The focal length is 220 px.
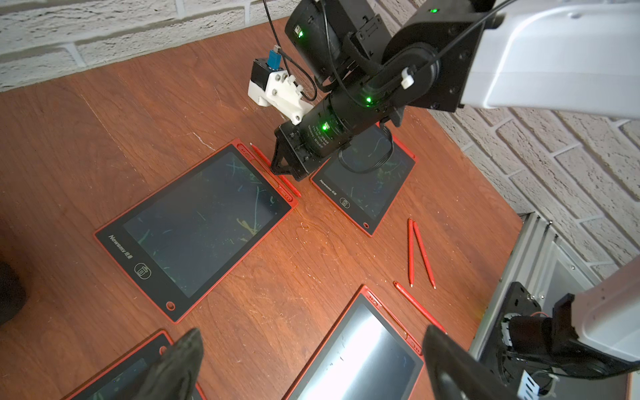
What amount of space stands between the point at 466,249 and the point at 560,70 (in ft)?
1.161

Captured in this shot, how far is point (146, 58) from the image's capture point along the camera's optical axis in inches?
14.34

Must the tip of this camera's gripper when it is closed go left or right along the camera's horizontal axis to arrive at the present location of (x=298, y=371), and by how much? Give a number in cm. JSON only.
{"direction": "left", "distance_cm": 2.3}

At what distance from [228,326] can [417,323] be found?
0.934ft

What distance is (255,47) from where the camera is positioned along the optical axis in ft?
1.460

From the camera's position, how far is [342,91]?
0.243 m

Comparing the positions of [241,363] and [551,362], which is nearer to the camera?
[241,363]

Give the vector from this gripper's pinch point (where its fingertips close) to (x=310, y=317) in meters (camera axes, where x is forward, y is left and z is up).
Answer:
(0.218, 0.007, -0.096)

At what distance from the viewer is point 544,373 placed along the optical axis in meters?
0.390

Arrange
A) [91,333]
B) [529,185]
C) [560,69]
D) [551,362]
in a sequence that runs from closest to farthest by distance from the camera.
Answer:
[560,69] < [91,333] < [551,362] < [529,185]

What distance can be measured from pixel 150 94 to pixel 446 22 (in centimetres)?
39.8

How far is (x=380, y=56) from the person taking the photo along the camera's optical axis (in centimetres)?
22.7

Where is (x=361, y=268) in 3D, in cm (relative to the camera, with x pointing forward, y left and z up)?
(36.0, -7.3, -9.4)

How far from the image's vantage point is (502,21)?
0.165 meters

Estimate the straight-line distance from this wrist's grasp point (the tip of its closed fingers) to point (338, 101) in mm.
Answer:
220

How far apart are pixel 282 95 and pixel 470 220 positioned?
0.442m

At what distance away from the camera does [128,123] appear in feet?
1.061

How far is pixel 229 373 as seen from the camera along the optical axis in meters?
0.267

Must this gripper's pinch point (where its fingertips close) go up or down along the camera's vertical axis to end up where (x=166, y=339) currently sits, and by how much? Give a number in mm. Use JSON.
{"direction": "down", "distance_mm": 93}

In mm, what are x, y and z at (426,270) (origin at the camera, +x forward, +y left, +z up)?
(397, -197, -107)

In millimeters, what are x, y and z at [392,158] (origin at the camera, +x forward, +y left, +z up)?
(457, -156, 89)

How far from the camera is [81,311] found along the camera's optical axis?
24.5 cm

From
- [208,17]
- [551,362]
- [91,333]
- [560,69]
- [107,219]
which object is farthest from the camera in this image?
[208,17]

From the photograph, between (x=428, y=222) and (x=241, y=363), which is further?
(x=428, y=222)

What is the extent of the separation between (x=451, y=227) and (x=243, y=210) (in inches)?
15.66

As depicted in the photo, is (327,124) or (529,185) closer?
(327,124)

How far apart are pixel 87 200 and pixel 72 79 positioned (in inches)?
7.06
